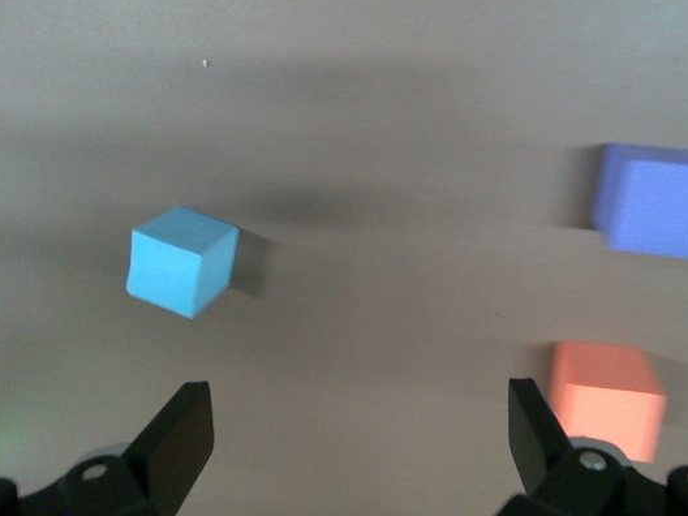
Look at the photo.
(1) If the next step is grabbing the orange block at (606, 392), which way, left or right in the camera image, should the gripper head?
Solution: Right
(2) When adding a border on one side to centre the orange block at (606, 392), which side gets the border, right or left?
Solution: Right
(3) Would the left arm have the shorter reach to the blue block at (184, 249), if arms stood at the photo's left and right edges?
Solution: Yes
(4) For the blue block at (184, 249) to be deleted by the crop, which half of the frame should be trimmed off, right or left?
Solution: Left
(5) Ranking the objects by how close they appear to the image's bottom edge, closest first, does the orange block at (606, 392) rank above the blue block at (184, 249)?
Solution: Yes
(6) To crop the orange block at (606, 392) out of the photo while keeping the blue block at (184, 249), which edge should you trim from: bottom or top?
Solution: Bottom
